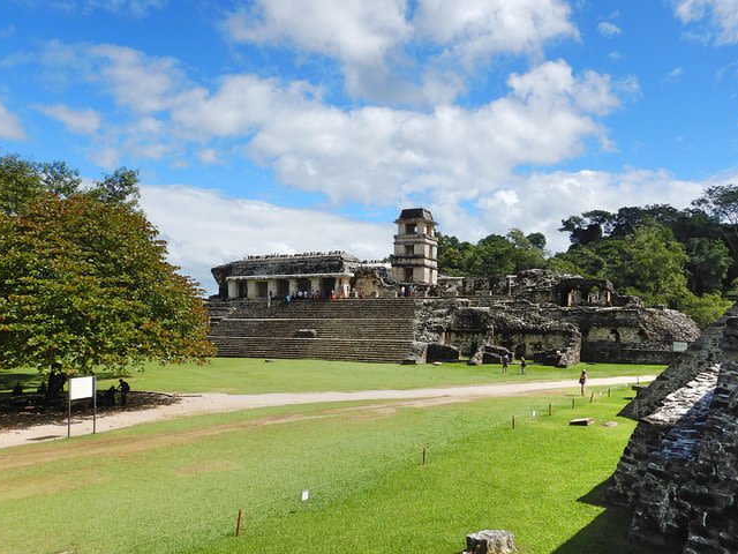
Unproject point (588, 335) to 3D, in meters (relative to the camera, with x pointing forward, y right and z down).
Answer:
(29.64, 12.52, 3.33)

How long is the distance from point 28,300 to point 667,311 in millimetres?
30284

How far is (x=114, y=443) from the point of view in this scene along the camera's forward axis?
38.4 ft

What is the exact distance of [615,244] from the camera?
60.5 meters

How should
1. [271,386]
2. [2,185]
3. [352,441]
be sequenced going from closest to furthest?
[352,441]
[271,386]
[2,185]

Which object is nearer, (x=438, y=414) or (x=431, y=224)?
(x=438, y=414)

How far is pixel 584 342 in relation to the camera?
29668 millimetres

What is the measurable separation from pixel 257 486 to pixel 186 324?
35.0 feet

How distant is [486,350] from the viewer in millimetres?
28374

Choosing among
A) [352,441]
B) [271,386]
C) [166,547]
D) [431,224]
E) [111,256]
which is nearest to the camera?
[166,547]

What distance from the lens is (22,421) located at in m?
14.5

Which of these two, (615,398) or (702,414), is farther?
(615,398)

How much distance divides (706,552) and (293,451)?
732 centimetres

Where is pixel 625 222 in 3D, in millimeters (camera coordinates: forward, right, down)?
(71646, 35354, -7536)

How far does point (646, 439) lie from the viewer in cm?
707

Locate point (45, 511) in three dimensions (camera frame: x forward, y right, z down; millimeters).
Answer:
(7473, -4663, 3384)

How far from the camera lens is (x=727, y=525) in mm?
4808

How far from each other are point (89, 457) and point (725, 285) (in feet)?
201

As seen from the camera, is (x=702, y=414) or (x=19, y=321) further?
(x=19, y=321)

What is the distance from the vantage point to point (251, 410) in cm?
1549

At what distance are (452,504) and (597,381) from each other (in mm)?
16466

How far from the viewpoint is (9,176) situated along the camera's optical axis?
28268 millimetres

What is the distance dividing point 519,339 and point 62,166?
30293 mm
